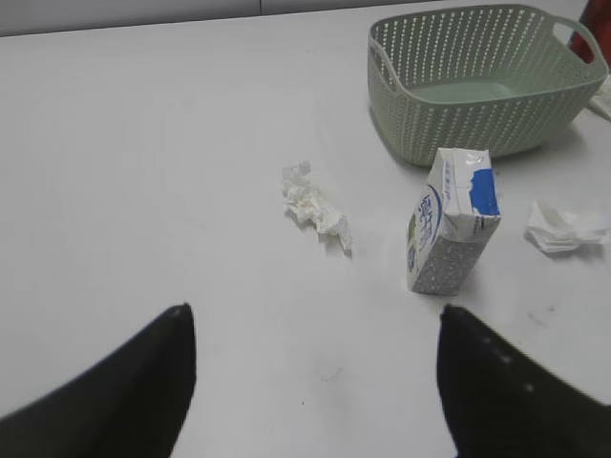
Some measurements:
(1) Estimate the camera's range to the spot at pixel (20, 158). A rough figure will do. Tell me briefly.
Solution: The range from the camera to the spot at pixel (20, 158) is 47 cm.
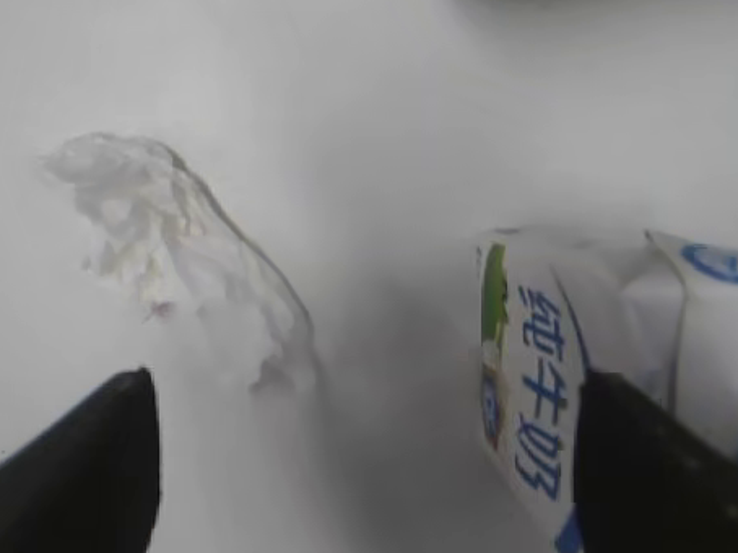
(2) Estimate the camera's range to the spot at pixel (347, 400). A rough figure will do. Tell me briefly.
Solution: The range from the camera to the spot at pixel (347, 400) is 24 cm.
